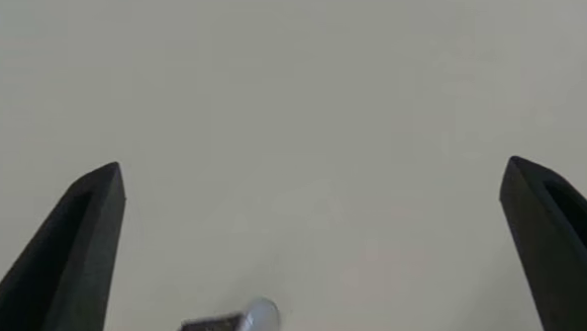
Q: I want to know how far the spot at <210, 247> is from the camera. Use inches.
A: About 8.4 inches from the camera.
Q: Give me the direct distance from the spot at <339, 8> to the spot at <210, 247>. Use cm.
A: Roughly 10.5 centimeters.
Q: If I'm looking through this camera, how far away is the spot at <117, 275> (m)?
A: 0.211 meters.
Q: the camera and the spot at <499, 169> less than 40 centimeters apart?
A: Yes
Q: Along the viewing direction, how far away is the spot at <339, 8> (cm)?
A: It's about 25.3 centimeters away.
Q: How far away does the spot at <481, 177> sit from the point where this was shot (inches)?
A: 8.6 inches.
